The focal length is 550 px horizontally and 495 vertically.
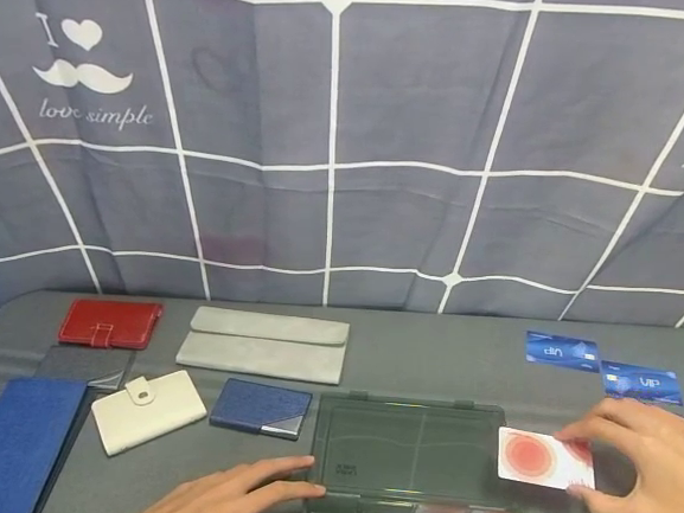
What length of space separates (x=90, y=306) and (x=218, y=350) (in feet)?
0.575

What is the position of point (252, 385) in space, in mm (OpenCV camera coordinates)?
(-99, 159, 594)

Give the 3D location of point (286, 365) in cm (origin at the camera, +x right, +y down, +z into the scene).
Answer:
(-6.4, 14.0, 62.1)

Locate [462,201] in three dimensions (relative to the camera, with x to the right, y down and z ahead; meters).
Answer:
(0.126, -0.063, 0.585)

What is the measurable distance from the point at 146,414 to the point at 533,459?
1.261 ft

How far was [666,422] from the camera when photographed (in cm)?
44.8

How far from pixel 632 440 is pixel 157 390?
46.0 cm

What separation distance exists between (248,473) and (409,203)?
34.3 cm

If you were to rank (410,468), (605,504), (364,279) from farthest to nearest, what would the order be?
(364,279) → (410,468) → (605,504)

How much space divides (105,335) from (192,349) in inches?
4.12

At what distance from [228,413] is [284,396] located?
0.209ft

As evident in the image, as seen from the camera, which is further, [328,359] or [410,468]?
[328,359]

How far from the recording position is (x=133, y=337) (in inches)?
25.20

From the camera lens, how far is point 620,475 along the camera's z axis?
525 mm

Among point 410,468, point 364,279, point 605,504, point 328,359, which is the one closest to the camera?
point 605,504

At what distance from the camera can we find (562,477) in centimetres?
46.7

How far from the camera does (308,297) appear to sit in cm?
71.6

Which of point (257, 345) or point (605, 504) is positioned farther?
point (257, 345)

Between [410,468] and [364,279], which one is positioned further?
[364,279]

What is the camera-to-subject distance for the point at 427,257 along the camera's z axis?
0.658m

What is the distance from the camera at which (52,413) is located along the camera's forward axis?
0.537 metres

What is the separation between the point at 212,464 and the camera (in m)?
0.530

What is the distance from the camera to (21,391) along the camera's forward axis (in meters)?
0.555
